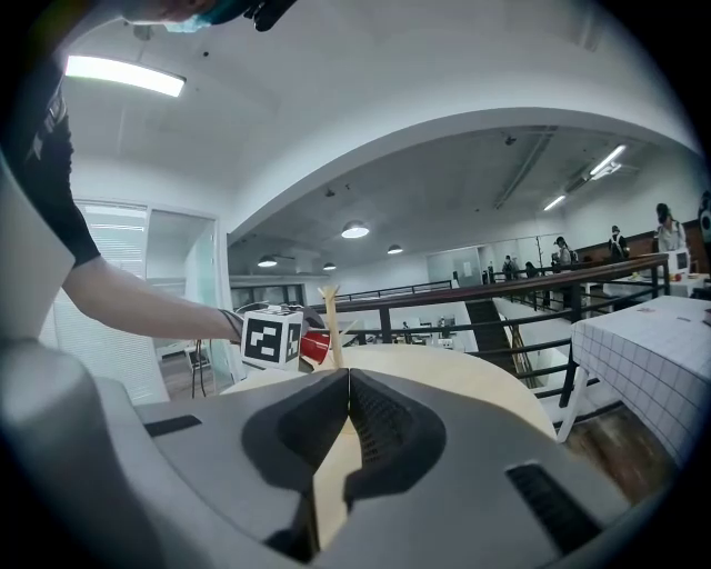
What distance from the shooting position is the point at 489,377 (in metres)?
0.39

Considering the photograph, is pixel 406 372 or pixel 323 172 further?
pixel 323 172

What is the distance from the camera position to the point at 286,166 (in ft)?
4.46

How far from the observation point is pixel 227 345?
5.723 ft

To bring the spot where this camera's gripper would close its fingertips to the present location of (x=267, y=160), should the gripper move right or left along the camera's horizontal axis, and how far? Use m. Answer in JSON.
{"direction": "left", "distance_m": 0.972}

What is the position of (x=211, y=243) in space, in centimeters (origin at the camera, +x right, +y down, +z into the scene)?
(-181.5, -55.2, 173.2)

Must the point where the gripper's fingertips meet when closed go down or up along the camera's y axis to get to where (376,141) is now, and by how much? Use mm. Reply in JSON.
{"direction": "up", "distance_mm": 1081}

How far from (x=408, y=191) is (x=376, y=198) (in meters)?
0.76

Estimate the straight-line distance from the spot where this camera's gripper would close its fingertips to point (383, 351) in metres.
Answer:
0.73

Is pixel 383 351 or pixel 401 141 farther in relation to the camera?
pixel 401 141

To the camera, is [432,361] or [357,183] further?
[357,183]

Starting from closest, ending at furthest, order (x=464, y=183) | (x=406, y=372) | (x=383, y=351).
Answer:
(x=406, y=372) → (x=383, y=351) → (x=464, y=183)

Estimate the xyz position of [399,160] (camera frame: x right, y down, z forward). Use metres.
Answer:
(0.793, -2.187, 2.439)

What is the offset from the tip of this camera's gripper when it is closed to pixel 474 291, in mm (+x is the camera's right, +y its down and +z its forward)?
(702, -26, 730)

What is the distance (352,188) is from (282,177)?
205.9 cm

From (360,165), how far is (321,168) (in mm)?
319

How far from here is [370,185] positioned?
3.06 m

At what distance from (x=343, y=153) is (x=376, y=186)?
7.751ft

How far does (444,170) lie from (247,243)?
5.14 m

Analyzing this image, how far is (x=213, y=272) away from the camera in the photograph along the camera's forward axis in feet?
5.64

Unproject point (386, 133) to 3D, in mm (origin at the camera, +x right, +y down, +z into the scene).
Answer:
(223, -1051, 901)

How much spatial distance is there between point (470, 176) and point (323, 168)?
3.62 metres

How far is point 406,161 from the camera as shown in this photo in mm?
2476

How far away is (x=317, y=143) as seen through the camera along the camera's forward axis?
1174mm

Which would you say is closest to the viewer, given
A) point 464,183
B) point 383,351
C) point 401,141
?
point 383,351

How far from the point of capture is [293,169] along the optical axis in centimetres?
130.8

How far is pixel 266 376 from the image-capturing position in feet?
2.09
